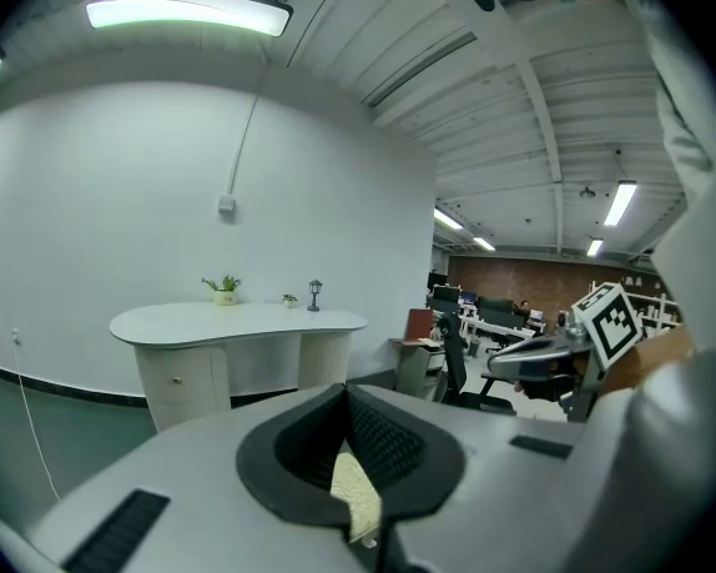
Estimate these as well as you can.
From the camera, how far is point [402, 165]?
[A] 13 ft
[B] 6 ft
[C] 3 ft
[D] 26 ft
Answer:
[B] 6 ft
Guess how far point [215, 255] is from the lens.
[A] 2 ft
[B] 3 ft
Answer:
[B] 3 ft
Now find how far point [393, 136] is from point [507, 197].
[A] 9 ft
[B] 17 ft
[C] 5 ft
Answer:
[A] 9 ft
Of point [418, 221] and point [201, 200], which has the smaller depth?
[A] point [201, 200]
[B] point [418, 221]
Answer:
[A] point [201, 200]
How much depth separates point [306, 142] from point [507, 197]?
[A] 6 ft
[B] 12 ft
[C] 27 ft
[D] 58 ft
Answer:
[A] 6 ft
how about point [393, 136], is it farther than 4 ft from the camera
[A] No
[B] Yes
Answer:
[B] Yes
